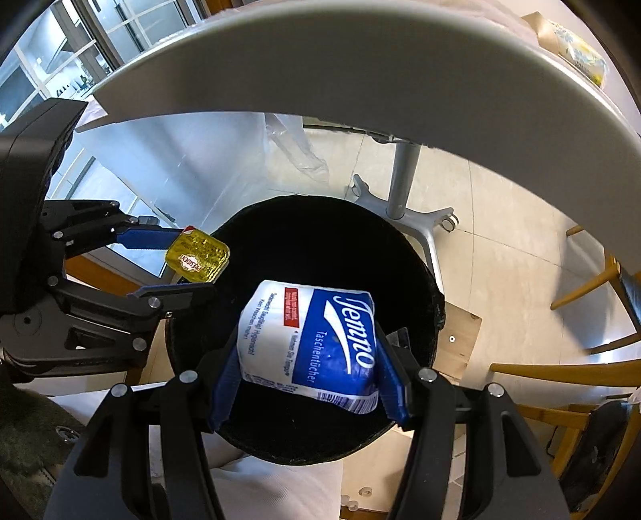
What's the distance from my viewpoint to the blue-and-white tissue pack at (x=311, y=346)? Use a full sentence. In this image, the depth of the blue-and-white tissue pack at (x=311, y=346) is roughly 9.6 centimeters.
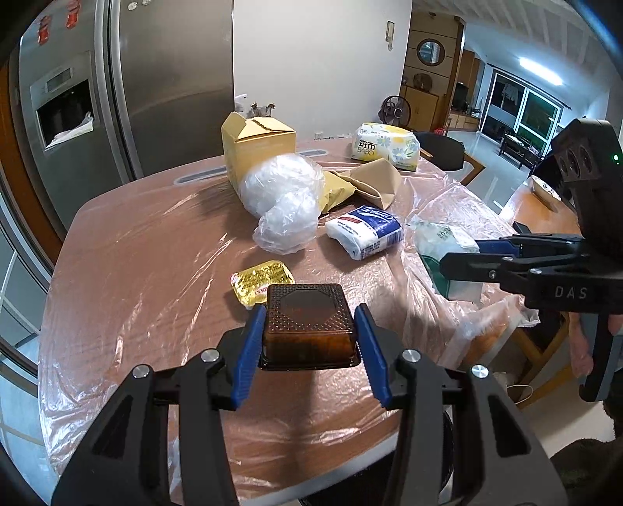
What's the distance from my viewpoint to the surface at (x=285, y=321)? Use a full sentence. In this image, the depth of the surface at (x=285, y=321) is roughly 11.3 centimeters.
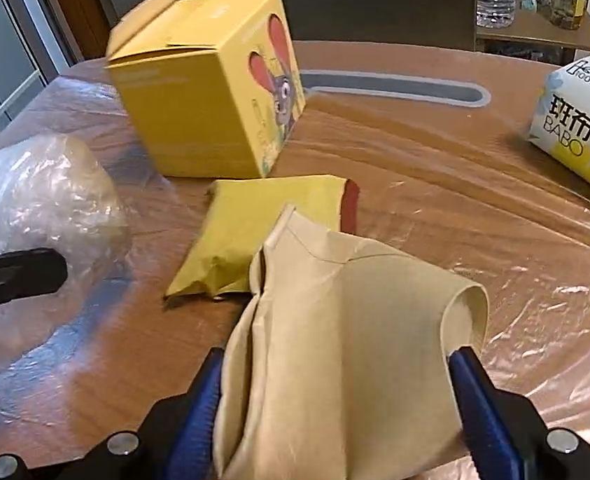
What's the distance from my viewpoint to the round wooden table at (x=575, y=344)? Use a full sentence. In this image, the depth of the round wooden table at (x=575, y=344) is roughly 14.1 centimeters.
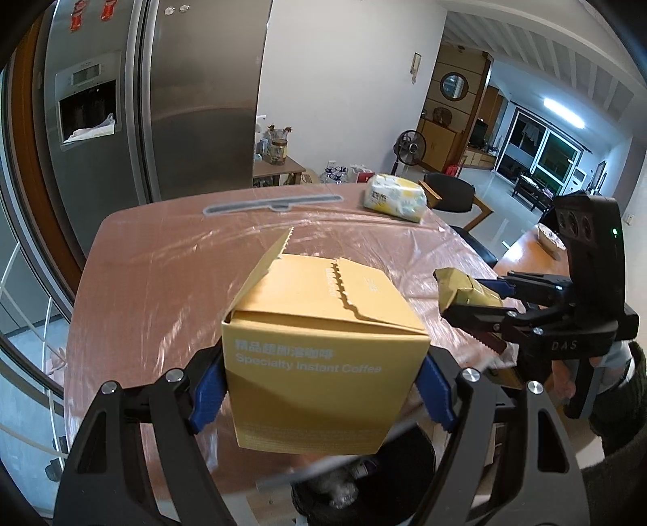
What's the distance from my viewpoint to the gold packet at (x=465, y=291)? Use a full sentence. In this image, the depth of the gold packet at (x=465, y=291) is roughly 17.3 centimeters.
